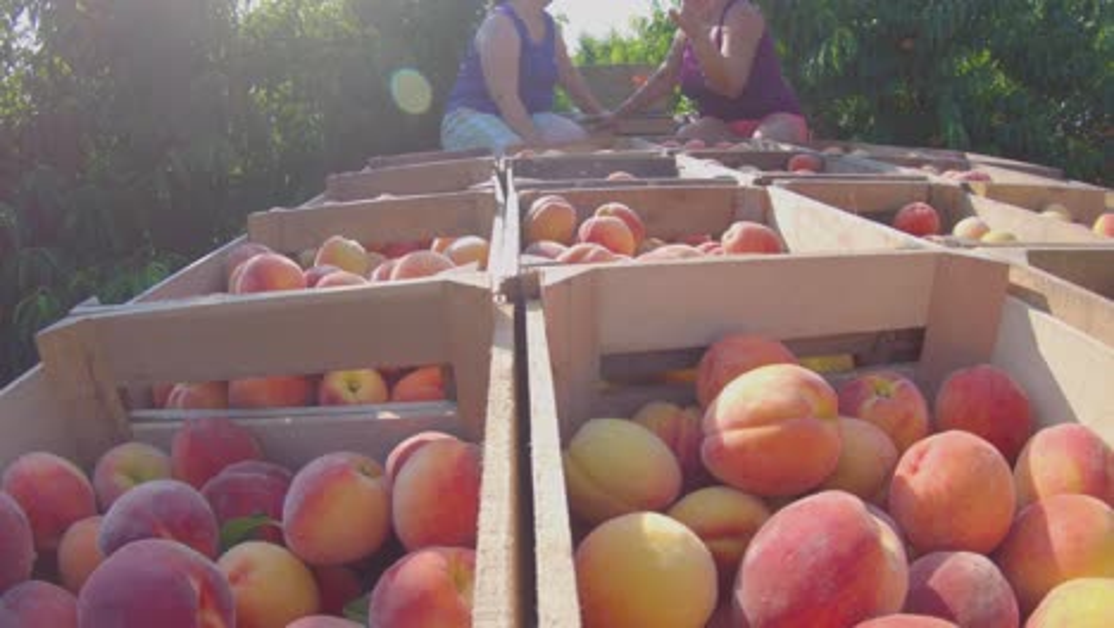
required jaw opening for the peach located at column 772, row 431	7.3 cm.
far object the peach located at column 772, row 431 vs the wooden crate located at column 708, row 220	The wooden crate.
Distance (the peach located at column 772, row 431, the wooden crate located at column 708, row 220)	46.9 cm.
